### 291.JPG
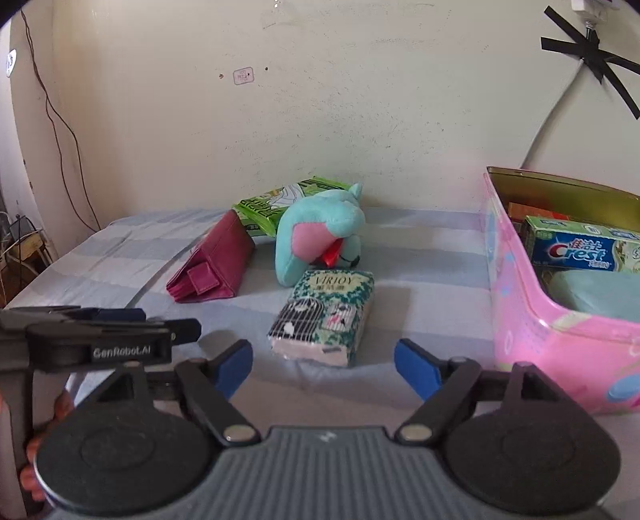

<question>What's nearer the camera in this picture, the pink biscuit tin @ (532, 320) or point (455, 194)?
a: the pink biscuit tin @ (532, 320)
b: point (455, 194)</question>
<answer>a</answer>
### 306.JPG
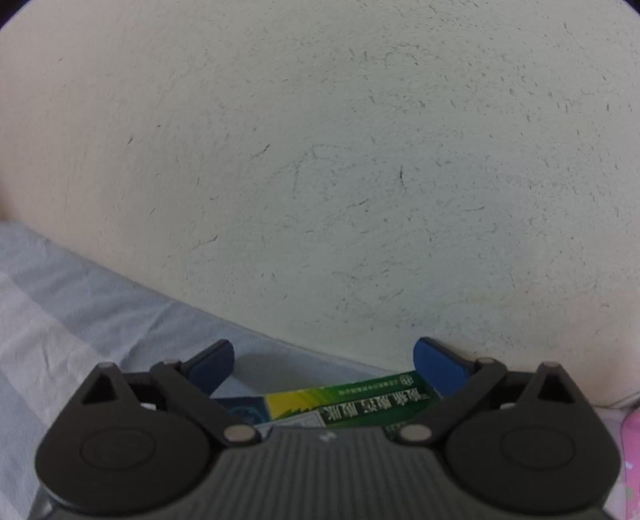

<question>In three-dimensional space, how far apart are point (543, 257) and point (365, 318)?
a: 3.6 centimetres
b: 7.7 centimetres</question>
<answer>b</answer>
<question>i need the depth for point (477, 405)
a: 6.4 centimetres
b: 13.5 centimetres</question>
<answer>a</answer>
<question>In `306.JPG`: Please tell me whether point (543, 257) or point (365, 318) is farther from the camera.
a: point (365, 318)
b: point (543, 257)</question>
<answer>a</answer>
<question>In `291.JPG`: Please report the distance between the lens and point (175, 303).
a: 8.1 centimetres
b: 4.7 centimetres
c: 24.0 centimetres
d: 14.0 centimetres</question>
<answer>c</answer>
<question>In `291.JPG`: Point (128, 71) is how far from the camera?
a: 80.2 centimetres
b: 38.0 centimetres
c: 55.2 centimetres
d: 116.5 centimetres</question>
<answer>b</answer>
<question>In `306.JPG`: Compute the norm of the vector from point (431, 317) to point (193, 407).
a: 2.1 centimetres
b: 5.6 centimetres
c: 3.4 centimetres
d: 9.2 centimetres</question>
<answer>d</answer>
